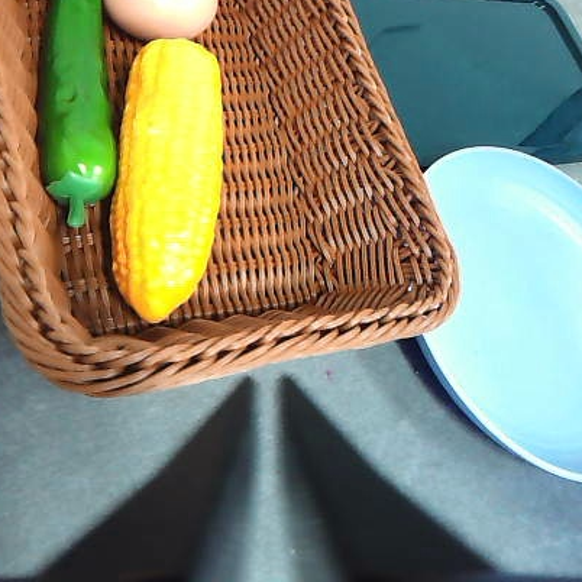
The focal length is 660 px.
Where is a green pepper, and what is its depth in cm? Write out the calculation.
Pixel: (76, 74)
Edges: (44, 58), (105, 56)
Apparent size = √((105 - 44)² + (58 - 56)²) = 61 px
Physical size ≈ 2.8 cm
Distance from the camera = focal length · physical size / apparent size = 660 · 2.8 / 61 = 30.3 cm
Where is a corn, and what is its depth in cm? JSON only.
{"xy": [167, 178], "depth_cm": 27.7}
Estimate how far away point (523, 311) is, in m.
0.400
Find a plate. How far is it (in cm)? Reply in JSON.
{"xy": [555, 306], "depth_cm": 41.5}
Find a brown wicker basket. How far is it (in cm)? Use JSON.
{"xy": [229, 342], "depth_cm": 24.0}
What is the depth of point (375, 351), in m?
0.347
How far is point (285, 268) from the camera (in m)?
0.332
